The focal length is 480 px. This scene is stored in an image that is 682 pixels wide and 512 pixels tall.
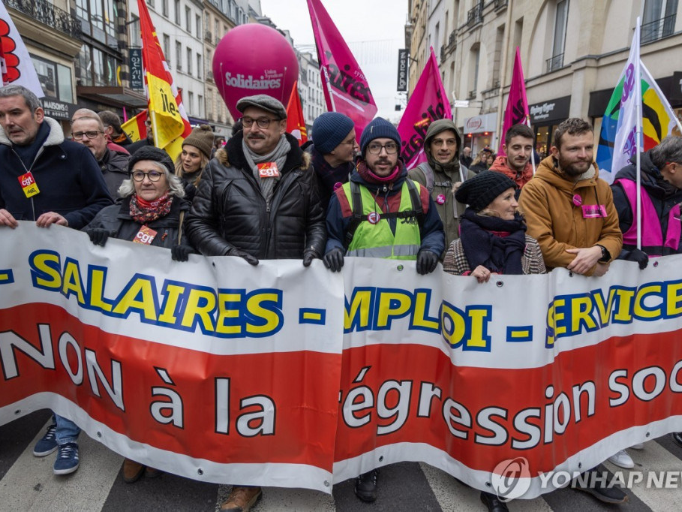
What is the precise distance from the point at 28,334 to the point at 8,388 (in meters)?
0.36

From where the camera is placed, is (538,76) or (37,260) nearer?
(37,260)

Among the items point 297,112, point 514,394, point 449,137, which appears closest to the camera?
point 514,394

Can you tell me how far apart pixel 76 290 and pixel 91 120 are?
6.85 ft

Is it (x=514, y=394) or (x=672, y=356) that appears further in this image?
(x=672, y=356)

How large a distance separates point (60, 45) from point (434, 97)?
21502mm

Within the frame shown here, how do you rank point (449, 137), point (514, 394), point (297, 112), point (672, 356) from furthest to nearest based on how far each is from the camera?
1. point (297, 112)
2. point (449, 137)
3. point (672, 356)
4. point (514, 394)

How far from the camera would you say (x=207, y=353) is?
2573 mm

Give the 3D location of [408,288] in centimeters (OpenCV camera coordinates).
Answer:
(38, 18, 270)

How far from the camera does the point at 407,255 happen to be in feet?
9.56

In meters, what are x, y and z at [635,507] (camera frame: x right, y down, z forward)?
(1.66, 1.41, 2.70)

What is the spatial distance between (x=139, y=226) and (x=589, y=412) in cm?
292

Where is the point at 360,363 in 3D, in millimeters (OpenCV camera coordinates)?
(110, 606, 2696)

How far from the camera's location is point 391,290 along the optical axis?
2688mm

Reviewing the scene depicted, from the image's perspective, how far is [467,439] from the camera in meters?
2.61

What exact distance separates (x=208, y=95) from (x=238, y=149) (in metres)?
44.4

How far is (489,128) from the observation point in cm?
2170

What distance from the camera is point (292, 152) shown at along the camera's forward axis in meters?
3.00

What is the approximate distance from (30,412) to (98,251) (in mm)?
1249

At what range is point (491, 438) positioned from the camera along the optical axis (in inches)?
101

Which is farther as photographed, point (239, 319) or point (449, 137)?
point (449, 137)

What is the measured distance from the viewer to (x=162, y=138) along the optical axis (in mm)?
5335

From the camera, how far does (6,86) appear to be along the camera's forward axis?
316cm
